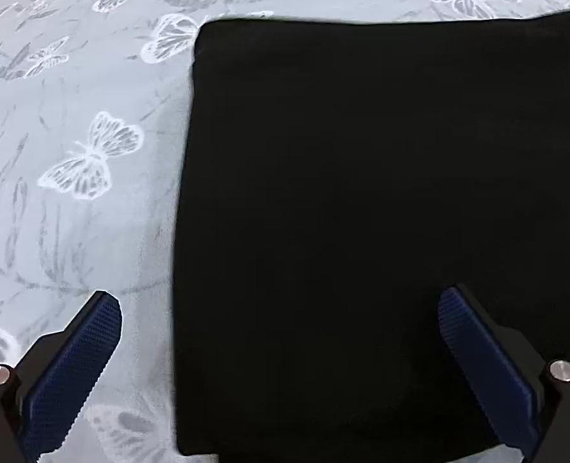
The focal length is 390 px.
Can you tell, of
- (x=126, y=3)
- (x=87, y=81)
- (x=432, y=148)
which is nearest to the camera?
(x=432, y=148)

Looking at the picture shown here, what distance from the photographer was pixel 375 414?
114 millimetres

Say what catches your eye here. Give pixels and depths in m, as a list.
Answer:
- bed (24, 144): 0.252 m
- black pants (440, 208): 0.144 m

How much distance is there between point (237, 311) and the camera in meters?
0.131

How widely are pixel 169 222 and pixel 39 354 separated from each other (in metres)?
0.132

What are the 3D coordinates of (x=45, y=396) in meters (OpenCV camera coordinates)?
(-0.051, 0.038, 0.069)

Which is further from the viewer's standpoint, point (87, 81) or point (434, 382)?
point (87, 81)

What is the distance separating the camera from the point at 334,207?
14.6cm

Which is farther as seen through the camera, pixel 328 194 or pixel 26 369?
pixel 328 194

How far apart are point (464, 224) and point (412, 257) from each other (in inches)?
1.04

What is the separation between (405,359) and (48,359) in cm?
10.3

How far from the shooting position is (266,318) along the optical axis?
129 mm

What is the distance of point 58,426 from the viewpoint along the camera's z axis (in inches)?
2.85

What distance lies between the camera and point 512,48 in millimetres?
193

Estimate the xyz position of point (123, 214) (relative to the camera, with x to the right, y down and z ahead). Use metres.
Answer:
(-0.091, -0.008, 0.210)

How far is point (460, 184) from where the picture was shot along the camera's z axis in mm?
149

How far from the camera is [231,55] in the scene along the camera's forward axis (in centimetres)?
19.4

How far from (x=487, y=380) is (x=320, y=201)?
90 millimetres
